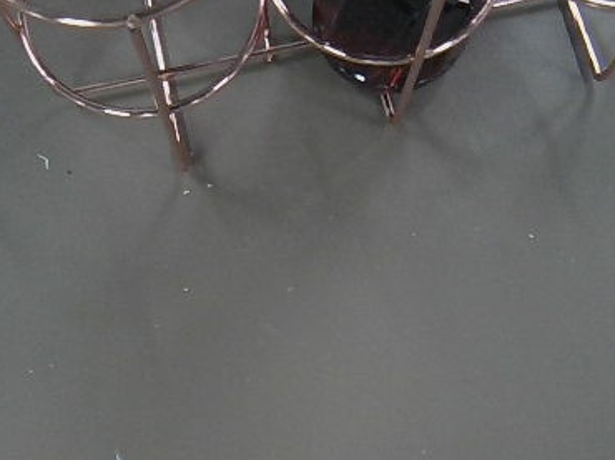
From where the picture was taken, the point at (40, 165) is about 32 centimetres away.
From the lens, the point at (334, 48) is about 28 centimetres away.
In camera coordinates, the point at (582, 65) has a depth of 34 centimetres.
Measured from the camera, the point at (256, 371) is 30 centimetres away.
